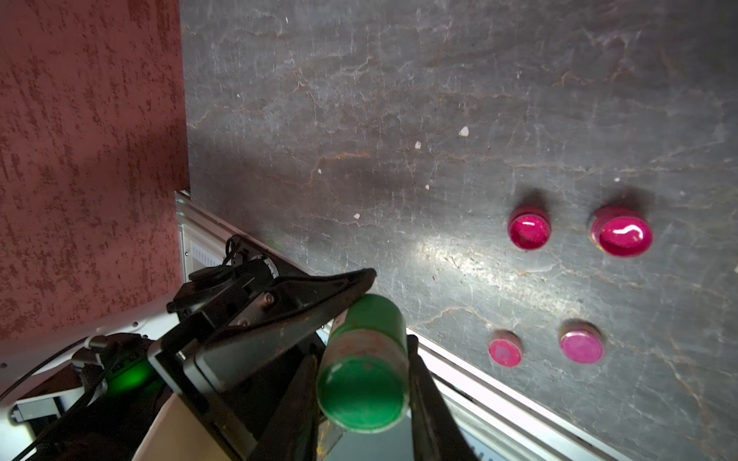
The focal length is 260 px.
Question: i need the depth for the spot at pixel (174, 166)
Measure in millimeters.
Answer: 562 millimeters

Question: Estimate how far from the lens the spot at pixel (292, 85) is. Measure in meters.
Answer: 0.350 meters

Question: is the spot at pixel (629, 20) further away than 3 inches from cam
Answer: yes

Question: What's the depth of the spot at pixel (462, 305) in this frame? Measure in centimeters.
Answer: 29.8 centimeters

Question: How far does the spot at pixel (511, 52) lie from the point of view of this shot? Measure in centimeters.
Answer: 22.3 centimeters

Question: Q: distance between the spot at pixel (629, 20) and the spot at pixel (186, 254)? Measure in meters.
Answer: 0.780 meters

